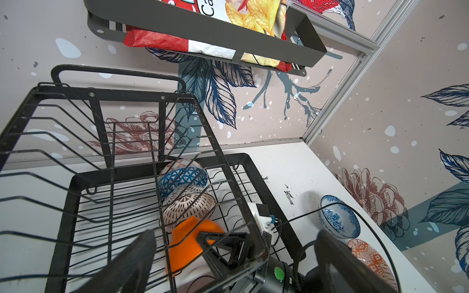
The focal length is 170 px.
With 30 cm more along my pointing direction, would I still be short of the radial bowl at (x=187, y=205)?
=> no
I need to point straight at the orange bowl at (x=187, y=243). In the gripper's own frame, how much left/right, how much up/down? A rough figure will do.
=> The gripper should go 7 cm left and 16 cm down.
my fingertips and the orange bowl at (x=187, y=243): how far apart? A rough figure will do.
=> My estimate: 21 cm.
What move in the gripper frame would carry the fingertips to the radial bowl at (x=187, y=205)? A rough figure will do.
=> In the end effector's own frame, reaching the radial bowl at (x=187, y=205) takes a move of 8 cm left, 15 cm down and 17 cm forward.
